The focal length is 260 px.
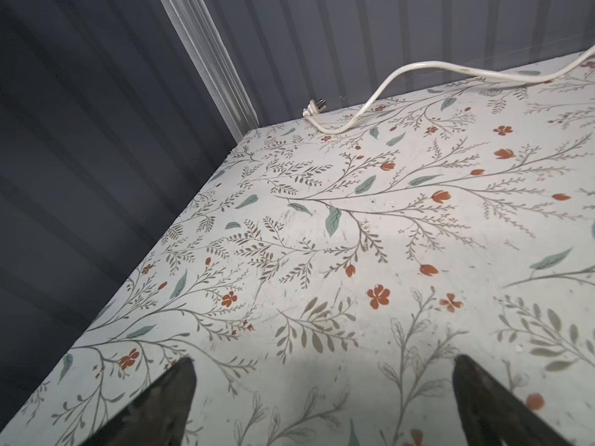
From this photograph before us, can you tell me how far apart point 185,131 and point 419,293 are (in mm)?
429

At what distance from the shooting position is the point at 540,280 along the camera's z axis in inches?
5.53

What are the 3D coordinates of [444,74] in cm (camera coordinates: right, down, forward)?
(23.5, -22.1, 39.1)

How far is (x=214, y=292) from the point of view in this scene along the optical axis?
24.5 centimetres

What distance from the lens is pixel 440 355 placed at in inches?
5.39

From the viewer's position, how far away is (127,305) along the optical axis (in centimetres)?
28.2

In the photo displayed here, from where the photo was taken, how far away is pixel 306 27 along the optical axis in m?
0.416

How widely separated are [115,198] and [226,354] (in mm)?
261

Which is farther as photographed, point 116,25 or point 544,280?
point 116,25

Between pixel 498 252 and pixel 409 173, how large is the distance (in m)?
0.114

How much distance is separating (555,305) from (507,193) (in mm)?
91

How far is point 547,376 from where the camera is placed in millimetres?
112

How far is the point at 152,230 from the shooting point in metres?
0.389

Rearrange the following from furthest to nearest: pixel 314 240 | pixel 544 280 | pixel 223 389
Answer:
pixel 314 240
pixel 223 389
pixel 544 280

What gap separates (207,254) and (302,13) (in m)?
0.370

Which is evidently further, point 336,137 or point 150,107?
point 150,107

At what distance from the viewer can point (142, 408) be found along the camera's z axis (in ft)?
0.243

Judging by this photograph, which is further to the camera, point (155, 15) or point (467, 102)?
point (155, 15)

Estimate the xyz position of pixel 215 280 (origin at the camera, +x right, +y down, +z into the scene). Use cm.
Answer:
(-7.6, 5.2, 25.6)

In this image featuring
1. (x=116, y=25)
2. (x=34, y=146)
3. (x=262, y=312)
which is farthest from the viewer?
(x=116, y=25)

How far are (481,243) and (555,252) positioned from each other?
40mm

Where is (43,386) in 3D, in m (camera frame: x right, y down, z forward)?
(-0.217, 0.132, 0.248)

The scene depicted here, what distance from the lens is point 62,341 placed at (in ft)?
0.972
